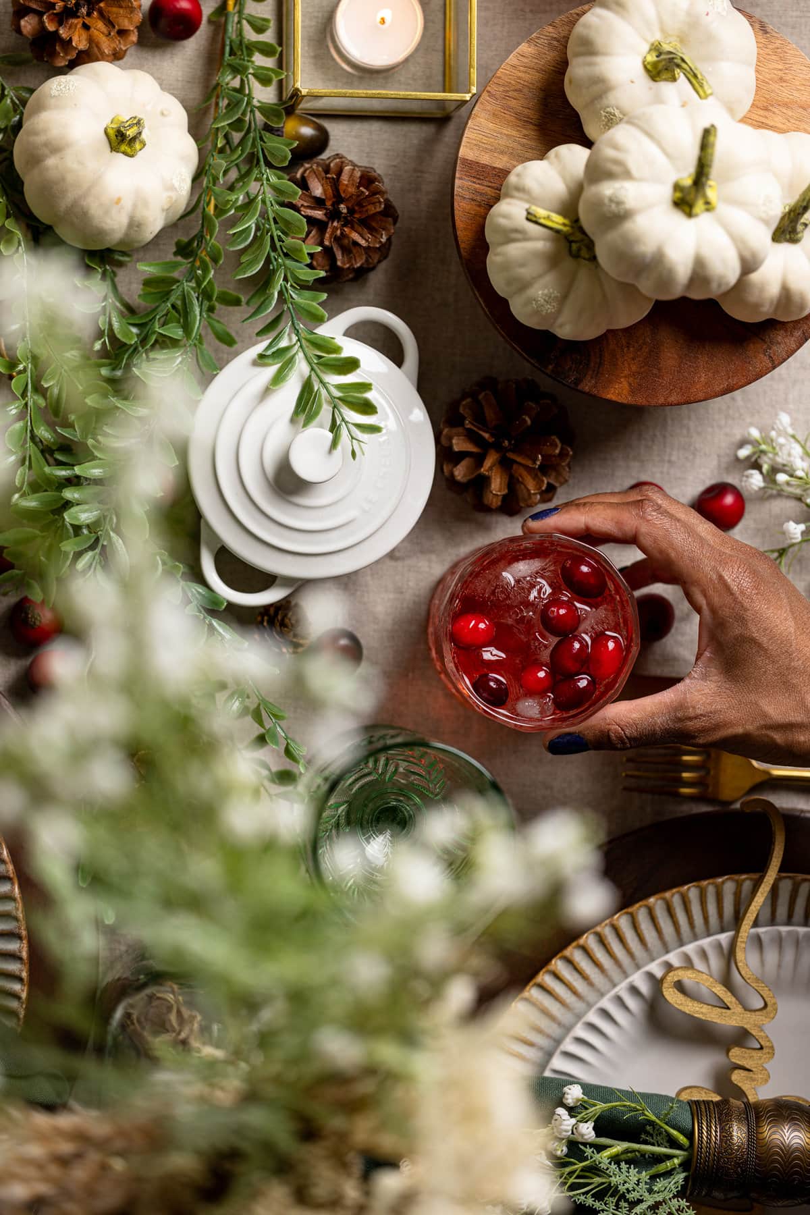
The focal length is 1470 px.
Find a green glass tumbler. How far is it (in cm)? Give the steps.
Pixel: (395, 806)
Edges: (314, 830), (492, 777)
Size in pixels = sqrt((492 - 314)^2 + (830 - 777)^2) = 186 px
Actual size: about 8.1 cm
Depth = focal length * actual size / size in pixels = 1470 * 8.1 / 186 = 64.0 cm
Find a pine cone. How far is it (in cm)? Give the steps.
Pixel: (507, 445)
Edges: (491, 376), (521, 509)
Size in pixels = sqrt((521 - 491)^2 + (509 - 376)^2) = 136 px
Actual size: about 6.1 cm
Depth = focal length * actual size / size in pixels = 1470 * 6.1 / 136 = 65.9 cm
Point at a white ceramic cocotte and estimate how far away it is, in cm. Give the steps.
Pixel: (302, 473)
Edges: (202, 568), (418, 368)
Size in pixels = sqrt((418 - 202)^2 + (568 - 368)^2) = 294 px
Actual size: about 12.5 cm
Depth = focal length * actual size / size in pixels = 1470 * 12.5 / 294 = 62.5 cm
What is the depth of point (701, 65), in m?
0.574
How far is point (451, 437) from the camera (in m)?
0.659
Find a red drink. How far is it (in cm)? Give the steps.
Pixel: (533, 631)
Edges: (431, 619), (638, 643)
Size in pixels = sqrt((638 - 431)^2 + (643 - 619)^2) = 208 px
Actual size: about 8.9 cm
Depth = focal length * actual size / size in pixels = 1470 * 8.9 / 208 = 62.9 cm
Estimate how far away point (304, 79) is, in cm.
63.2
